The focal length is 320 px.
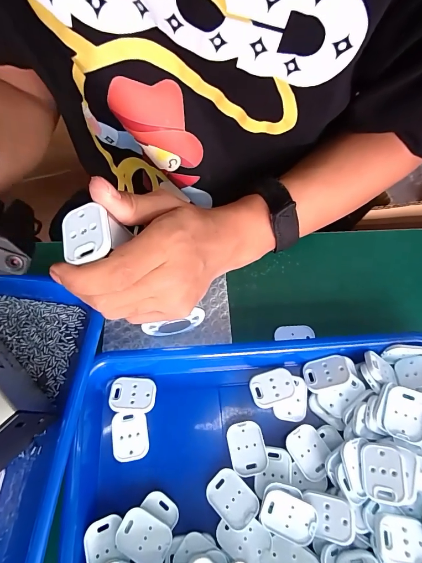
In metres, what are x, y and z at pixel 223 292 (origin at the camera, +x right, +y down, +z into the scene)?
(0.012, 0.011, 0.326)

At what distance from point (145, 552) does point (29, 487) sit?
10.5cm

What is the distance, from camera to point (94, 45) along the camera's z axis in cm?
20.9

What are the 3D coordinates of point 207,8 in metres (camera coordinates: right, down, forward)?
(-0.003, -0.159, 0.189)

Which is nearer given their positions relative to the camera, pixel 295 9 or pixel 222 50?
pixel 295 9

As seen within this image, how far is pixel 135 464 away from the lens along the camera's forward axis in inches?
10.46

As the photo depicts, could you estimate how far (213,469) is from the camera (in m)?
0.266

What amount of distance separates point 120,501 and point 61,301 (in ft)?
0.605

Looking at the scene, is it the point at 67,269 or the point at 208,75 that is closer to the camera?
the point at 67,269

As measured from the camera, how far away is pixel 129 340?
306 millimetres

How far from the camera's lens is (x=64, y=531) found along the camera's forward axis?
0.734 feet

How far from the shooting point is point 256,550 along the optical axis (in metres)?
0.236

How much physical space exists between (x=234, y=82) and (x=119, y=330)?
23.1 cm

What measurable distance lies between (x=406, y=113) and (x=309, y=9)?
12.3 cm

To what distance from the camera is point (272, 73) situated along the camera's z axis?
0.221m

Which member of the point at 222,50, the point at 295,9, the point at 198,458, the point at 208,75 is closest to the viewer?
the point at 295,9

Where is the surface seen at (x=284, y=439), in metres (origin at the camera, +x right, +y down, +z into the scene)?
(0.062, 0.136, 0.275)

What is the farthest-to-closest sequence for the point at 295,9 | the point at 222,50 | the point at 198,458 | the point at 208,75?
the point at 198,458 > the point at 208,75 > the point at 222,50 > the point at 295,9

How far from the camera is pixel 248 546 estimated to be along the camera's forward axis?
238 millimetres

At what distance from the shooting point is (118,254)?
0.183 metres

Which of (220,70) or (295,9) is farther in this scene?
(220,70)

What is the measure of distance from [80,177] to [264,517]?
20.48 inches

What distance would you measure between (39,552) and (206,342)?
195mm
